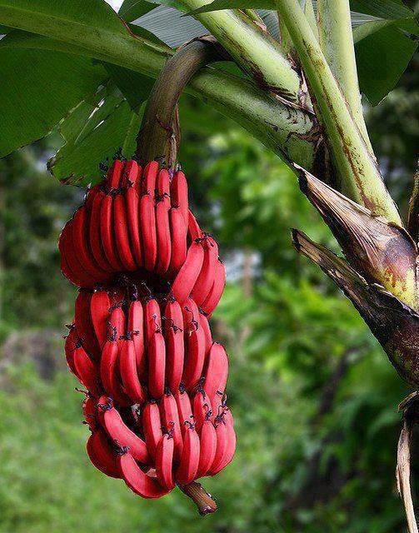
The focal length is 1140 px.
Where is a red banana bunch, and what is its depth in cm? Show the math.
Pixel: (147, 332)
Edge pixels: (127, 162), (167, 492)
Apparent size = sqrt((167 - 127)**2 + (492 - 162)**2) = 332 px
Actual size ~ 52.1 cm
Depth = focal length * actual size / apparent size = 1140 * 52.1 / 332 = 178.9 cm
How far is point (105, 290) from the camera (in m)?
1.82
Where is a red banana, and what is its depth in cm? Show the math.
Pixel: (173, 344)
Edge pixels: (173, 301), (174, 391)
Apparent size = sqrt((174 - 173)**2 + (391 - 301)**2) = 90 px
Actual size ~ 13.8 cm
Depth = focal length * actual size / apparent size = 1140 * 13.8 / 90 = 174.8 cm
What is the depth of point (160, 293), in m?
1.84
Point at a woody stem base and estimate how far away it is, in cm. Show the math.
Pixel: (199, 497)
Edge pixels: (178, 484), (214, 511)
Apparent size = sqrt((214 - 178)**2 + (511 - 484)**2) = 45 px
Actual size ~ 7.0 cm
Depth = focal length * actual size / apparent size = 1140 * 7.0 / 45 = 177.3 cm
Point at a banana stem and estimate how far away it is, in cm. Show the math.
Pixel: (167, 102)
Edge pixels: (143, 162), (195, 41)
Apparent size = sqrt((195 - 143)**2 + (162 - 41)**2) = 132 px
Actual size ~ 21.7 cm
Depth = focal length * actual size / apparent size = 1140 * 21.7 / 132 = 187.4 cm
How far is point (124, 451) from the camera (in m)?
1.71
